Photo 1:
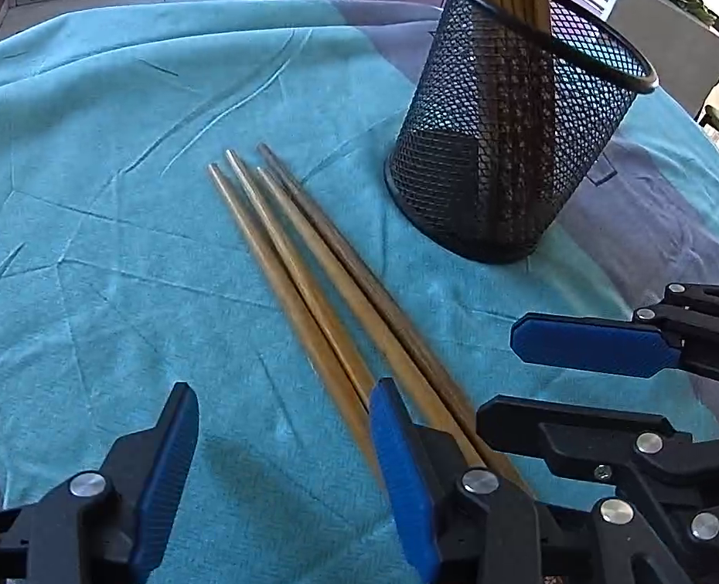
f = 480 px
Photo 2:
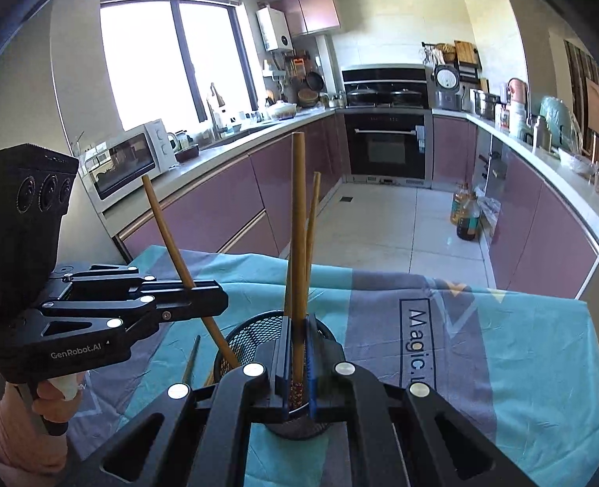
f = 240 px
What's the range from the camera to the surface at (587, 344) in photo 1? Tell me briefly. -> Estimated at 14.3 cm.
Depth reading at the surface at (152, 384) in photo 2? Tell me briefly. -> Around 22.3 cm.
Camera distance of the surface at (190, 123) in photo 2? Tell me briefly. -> Looks like 144.5 cm.
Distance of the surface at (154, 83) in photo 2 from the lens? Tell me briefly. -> Somewhere near 108.7 cm.
